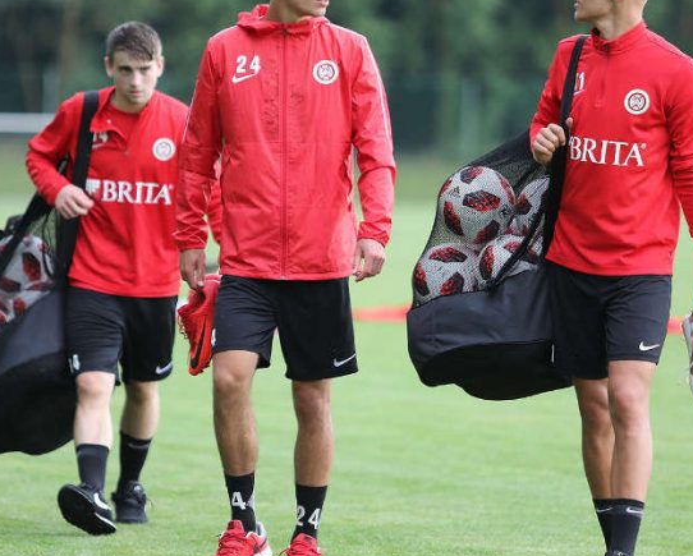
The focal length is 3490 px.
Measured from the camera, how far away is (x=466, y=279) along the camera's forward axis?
470 inches

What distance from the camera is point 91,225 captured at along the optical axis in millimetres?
14213

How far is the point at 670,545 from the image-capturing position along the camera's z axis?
13.3 meters

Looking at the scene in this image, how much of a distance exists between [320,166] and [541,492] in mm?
4226

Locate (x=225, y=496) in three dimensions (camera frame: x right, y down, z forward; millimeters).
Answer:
(-533, 965, 15420)

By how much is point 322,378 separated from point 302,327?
214mm

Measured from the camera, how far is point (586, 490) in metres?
15.9

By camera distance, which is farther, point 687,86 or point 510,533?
point 510,533

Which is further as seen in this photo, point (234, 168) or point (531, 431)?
point (531, 431)

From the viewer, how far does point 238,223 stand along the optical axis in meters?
11.9

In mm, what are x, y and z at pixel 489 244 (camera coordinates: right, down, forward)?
(489, -114, 11983)

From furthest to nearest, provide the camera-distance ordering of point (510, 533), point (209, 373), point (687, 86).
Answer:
point (209, 373), point (510, 533), point (687, 86)

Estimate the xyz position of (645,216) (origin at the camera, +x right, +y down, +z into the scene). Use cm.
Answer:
(96, -20, 1124)

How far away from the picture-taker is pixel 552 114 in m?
11.7

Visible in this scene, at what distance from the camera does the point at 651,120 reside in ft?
36.4

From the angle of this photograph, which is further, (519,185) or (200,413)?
(200,413)

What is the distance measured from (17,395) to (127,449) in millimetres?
1009

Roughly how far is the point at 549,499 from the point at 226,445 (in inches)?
145

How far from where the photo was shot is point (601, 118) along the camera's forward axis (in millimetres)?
11199

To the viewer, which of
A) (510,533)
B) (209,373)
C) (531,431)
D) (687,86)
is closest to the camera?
(687,86)

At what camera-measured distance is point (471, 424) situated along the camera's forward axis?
20220 millimetres

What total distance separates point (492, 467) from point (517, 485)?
1065mm

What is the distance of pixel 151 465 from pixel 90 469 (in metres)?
3.50
